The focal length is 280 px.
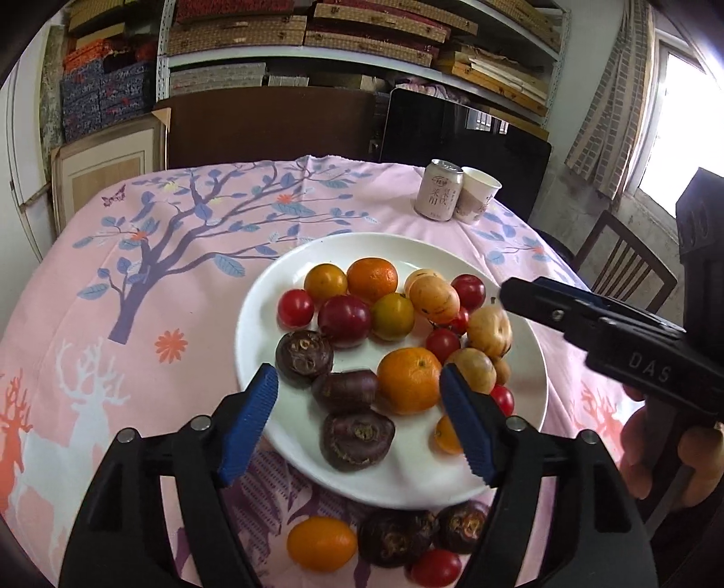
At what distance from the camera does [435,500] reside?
118 millimetres

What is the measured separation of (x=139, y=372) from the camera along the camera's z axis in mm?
166

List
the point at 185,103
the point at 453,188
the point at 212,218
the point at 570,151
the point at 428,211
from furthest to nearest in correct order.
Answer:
the point at 570,151 > the point at 185,103 > the point at 428,211 > the point at 453,188 > the point at 212,218

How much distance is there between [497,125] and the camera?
3.237ft

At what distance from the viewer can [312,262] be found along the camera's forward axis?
0.833ft

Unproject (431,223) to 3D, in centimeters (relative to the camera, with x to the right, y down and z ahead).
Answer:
(11.6, -11.7, 41.6)

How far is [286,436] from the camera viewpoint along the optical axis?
0.456 feet

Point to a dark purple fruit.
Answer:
(356, 438)

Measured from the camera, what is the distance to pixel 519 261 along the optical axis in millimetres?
376

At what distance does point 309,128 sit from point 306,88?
170mm

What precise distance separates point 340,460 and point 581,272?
156.0cm

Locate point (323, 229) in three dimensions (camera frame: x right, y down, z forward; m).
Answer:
(-0.044, -0.088, 0.350)

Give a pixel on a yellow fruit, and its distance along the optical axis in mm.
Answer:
(489, 330), 193 mm

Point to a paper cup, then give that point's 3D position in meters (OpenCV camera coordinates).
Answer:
(478, 194), at (0.194, -0.166, 0.394)

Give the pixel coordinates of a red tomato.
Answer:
(436, 567)

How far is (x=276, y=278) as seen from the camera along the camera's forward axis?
223mm

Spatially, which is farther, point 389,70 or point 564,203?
point 564,203

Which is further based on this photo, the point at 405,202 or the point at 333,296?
the point at 405,202

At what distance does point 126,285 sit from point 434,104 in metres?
1.156

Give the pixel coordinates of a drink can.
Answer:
(440, 190)

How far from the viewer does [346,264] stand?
0.274 metres

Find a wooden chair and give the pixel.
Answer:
[628,267]

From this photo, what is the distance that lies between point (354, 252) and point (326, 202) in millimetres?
162
